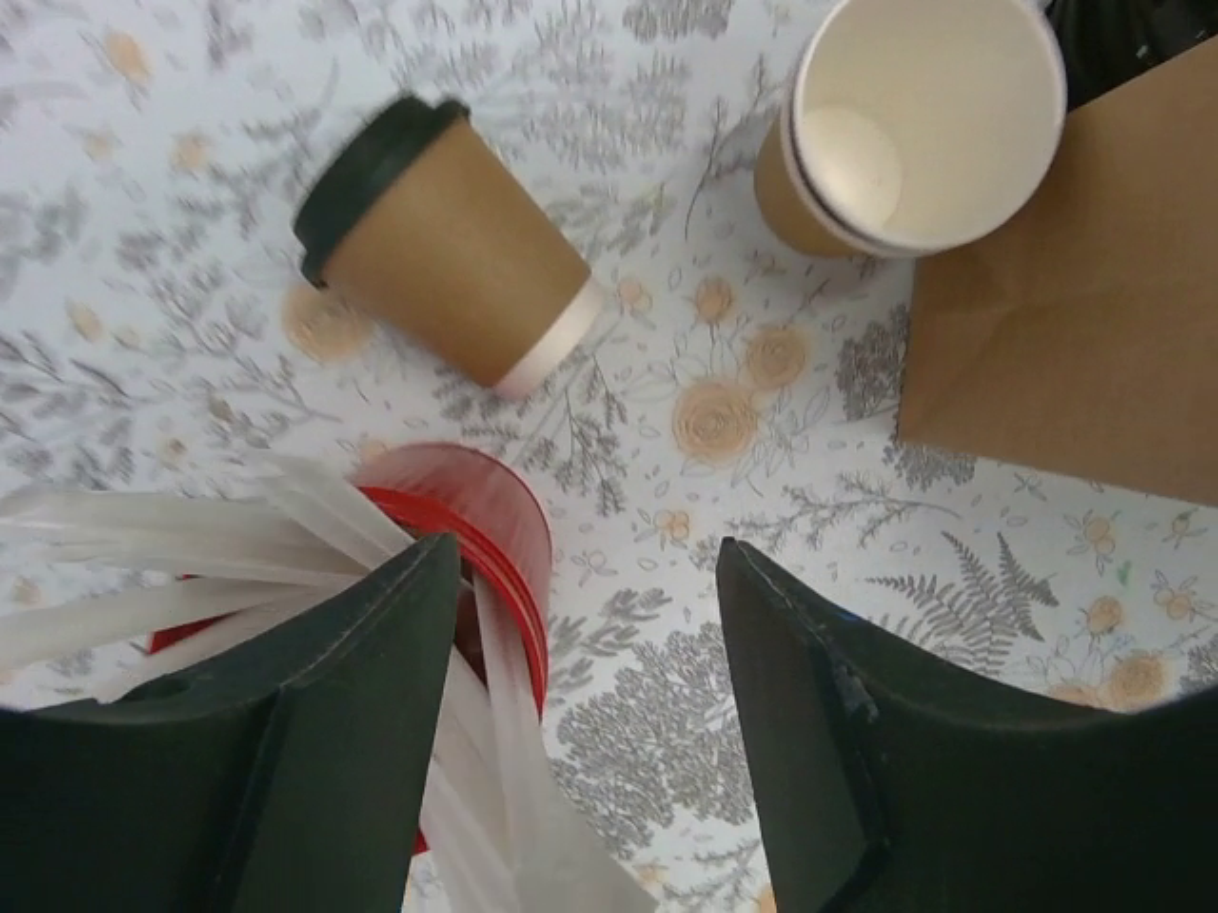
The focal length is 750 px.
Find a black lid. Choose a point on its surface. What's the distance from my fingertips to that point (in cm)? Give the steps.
Where the fingertips would meet: at (587, 553), depth ≈ 14.9 cm
Black lid: at (394, 137), depth ≈ 25.1 cm
Ahead = object depth - fingertip depth = 25.1 - 14.9 = 10.2 cm
Right of the fingertips ≈ -6.6 cm
Down from the fingertips ≈ -12.8 cm
Straight-line distance = √(ahead² + right² + down²) = √(10.2² + (-6.6)² + (-12.8)²) = 17.6 cm
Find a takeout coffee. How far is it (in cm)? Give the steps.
Position in the image: (415, 223)
Edge pixels: (342, 153), (564, 356)
Apparent size = √((564 - 342)² + (356 - 153)²) = 301 px
Real size ≈ 10.3 cm
Depth = focal length × real size / apparent size = 750 × 10.3 / 301 = 25.7 cm
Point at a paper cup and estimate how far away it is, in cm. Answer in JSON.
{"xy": [916, 134], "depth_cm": 29.0}
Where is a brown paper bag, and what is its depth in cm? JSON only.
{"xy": [1062, 333], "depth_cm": 24.2}
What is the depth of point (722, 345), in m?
0.344
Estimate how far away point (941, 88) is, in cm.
26.1
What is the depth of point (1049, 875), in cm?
4.7
